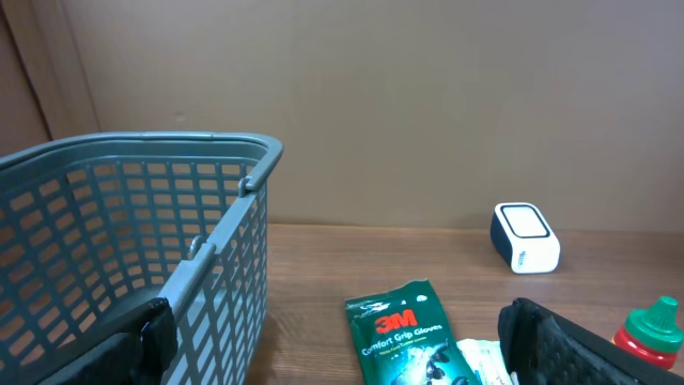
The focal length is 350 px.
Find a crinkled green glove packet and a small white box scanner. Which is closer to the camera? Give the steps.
Crinkled green glove packet: pixel (409, 354), depth ≈ 43.5 cm
Small white box scanner: pixel (524, 236), depth ≈ 62.5 cm
Depths: 43.5 < 62.5
Closer to the camera: crinkled green glove packet
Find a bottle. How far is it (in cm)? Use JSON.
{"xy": [649, 336], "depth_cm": 31.7}
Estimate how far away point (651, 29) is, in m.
0.585
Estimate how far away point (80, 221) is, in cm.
45.6
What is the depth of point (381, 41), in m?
0.624
